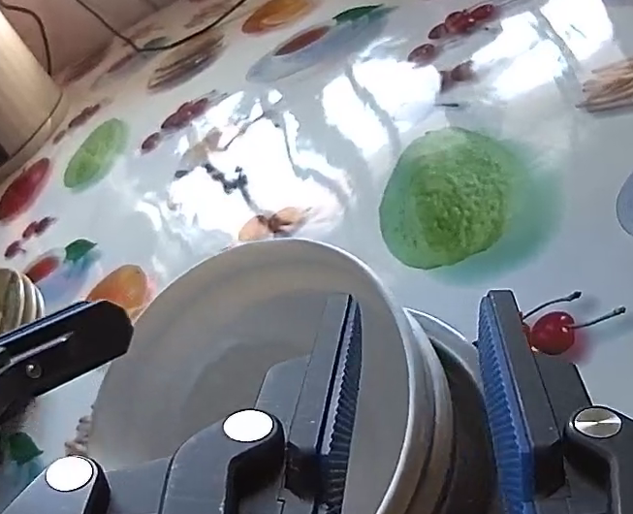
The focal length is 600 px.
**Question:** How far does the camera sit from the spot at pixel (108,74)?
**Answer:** Around 68.1 cm.

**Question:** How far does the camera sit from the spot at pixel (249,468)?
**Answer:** Around 7.9 cm.

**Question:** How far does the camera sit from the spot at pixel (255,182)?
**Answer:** Around 37.4 cm.

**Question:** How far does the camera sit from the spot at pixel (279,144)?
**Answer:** Around 38.6 cm.

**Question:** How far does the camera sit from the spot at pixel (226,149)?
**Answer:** Around 41.7 cm.

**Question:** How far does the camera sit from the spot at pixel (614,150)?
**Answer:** Around 24.6 cm.

